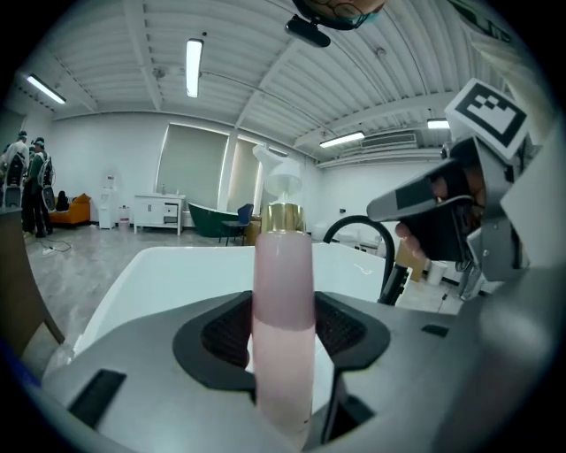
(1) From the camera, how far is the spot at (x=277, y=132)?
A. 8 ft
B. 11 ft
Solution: B. 11 ft
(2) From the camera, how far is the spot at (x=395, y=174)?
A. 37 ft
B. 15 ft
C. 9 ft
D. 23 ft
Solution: C. 9 ft
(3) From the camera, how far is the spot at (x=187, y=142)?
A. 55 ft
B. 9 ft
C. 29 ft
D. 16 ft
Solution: B. 9 ft
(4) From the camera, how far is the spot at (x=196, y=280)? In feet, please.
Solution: 2 ft
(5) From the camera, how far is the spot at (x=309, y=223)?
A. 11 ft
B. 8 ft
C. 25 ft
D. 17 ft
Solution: D. 17 ft
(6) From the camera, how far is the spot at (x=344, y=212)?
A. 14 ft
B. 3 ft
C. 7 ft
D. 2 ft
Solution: A. 14 ft
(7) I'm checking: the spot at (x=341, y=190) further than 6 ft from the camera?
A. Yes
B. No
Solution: A. Yes
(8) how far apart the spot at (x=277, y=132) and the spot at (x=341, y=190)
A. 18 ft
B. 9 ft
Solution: B. 9 ft
